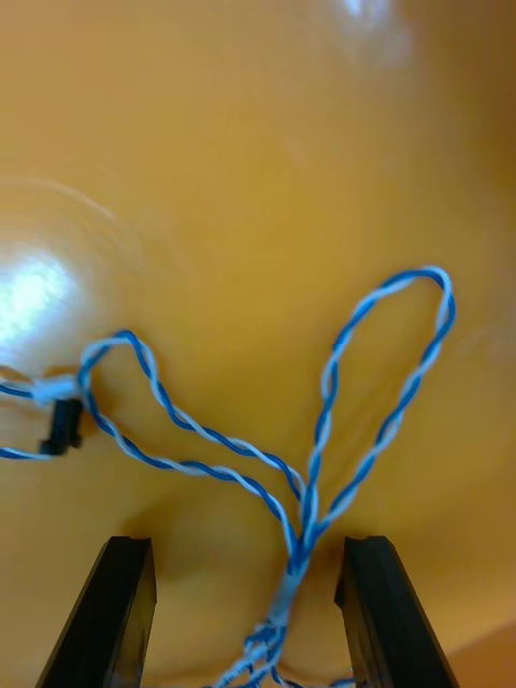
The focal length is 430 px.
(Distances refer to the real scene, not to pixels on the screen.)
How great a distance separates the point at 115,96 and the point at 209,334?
0.04m

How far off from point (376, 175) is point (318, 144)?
0.038ft

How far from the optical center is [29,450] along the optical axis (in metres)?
0.09

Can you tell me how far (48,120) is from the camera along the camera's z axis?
7.0cm

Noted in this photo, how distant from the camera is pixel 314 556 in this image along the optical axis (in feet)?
0.34

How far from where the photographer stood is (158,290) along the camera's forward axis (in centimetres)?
8.0

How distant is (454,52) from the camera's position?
6.7cm

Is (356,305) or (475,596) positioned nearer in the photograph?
(356,305)

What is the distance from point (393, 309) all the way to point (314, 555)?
6.3 centimetres

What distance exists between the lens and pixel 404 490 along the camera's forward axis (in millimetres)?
96

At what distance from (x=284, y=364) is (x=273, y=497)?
0.03m

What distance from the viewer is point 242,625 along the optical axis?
0.11 m

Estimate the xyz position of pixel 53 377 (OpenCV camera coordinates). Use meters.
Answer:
(-0.040, 0.007, 0.086)

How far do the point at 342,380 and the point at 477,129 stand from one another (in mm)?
50

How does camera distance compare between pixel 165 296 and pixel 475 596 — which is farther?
pixel 475 596

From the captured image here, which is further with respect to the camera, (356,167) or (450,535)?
(450,535)

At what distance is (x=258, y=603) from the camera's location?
0.11m

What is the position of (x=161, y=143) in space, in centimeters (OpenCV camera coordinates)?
(-1.5, -3.4, 7.1)

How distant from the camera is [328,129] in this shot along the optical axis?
7.1cm

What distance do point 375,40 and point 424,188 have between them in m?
0.03

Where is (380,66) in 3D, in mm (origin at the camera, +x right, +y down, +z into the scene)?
(21, -45, 67)
